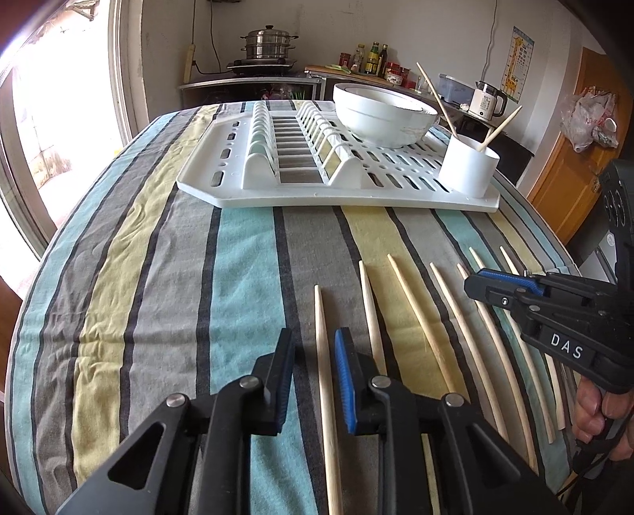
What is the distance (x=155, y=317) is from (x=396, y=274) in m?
0.16

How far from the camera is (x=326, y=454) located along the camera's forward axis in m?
0.09

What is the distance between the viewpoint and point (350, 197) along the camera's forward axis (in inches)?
7.54

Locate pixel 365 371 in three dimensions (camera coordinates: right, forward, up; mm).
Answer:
(20, 84, -37)

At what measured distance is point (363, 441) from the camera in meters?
0.10

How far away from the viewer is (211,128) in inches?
11.65

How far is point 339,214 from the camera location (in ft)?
0.66

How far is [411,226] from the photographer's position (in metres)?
0.20

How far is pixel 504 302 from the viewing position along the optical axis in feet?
0.41

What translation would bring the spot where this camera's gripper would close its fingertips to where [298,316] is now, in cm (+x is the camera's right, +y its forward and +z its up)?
(-0.8, 0.8, 0.9)

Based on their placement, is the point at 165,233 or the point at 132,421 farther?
the point at 165,233

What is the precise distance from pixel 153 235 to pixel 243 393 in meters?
0.16

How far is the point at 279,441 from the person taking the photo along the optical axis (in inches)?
3.74

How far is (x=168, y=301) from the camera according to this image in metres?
0.13

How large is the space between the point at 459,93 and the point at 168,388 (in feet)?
5.74

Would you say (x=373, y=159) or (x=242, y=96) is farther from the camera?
(x=242, y=96)

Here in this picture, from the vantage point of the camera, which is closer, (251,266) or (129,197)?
(251,266)

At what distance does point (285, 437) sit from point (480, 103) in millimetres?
1567

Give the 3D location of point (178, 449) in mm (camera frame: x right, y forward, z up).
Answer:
(-37, 46, -49)

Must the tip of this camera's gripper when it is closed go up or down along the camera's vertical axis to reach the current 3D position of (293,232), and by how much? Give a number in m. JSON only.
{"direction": "up", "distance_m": 0.065}

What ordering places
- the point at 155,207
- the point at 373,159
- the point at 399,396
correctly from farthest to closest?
the point at 373,159, the point at 155,207, the point at 399,396

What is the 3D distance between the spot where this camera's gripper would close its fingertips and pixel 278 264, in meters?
0.06

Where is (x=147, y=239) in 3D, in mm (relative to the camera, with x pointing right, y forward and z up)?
(-132, 161, 26)

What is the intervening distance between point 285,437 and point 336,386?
0.04m

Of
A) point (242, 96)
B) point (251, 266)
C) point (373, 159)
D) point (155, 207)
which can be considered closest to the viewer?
point (251, 266)

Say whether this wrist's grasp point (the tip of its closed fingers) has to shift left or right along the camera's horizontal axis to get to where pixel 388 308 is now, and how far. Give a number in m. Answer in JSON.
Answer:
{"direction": "right", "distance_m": 0.048}

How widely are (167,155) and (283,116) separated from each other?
20.3 cm
